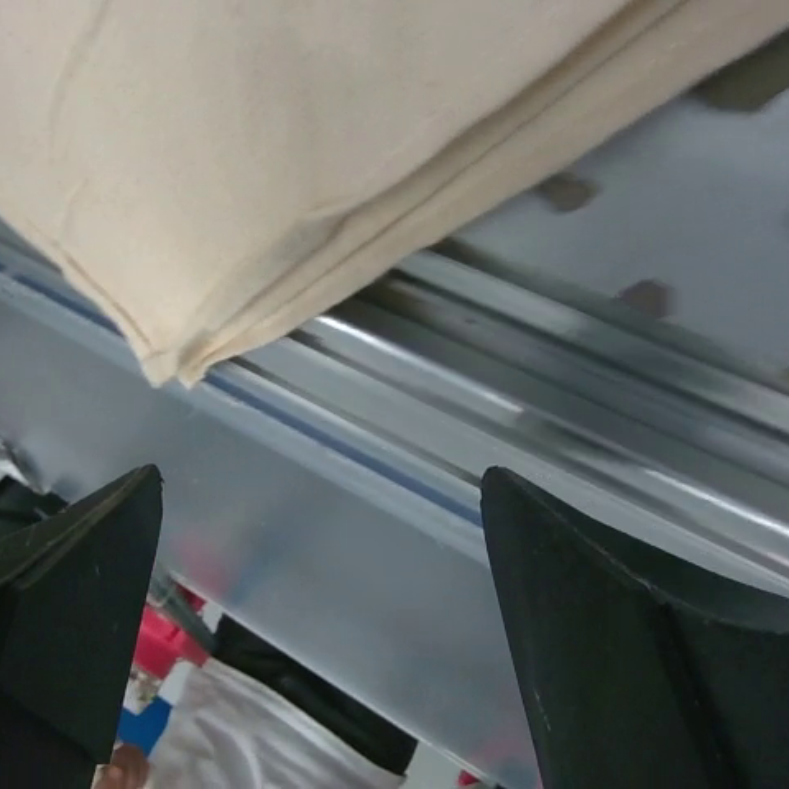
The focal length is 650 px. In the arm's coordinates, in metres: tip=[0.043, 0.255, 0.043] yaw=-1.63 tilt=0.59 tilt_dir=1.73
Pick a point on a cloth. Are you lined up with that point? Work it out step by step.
Cloth: pixel (221, 163)
Going straight down, the gripper lands at: (398, 377)
Error right in the image ≈ -0.046 m
Error up in the image ≈ 0.048 m
Image right, in the arm's axes = (cos(yaw), sin(yaw)) = (cos(-1.63), sin(-1.63)) = (-0.059, -0.998)
Image up, in the arm's axes = (-sin(yaw), cos(yaw)) = (0.998, -0.059)
Move = error right * image right + error up * image up = -0.046 * (-0.059, -0.998) + 0.048 * (0.998, -0.059) = (0.051, 0.043) m
New position = tip + move = (0.043, 0.255) + (0.051, 0.043) = (0.094, 0.298) m
Distance to move = sqrt(0.051^2 + 0.043^2) = 0.067 m
Lined up (within 0.02 m)? 0.067 >= 0.02, so no
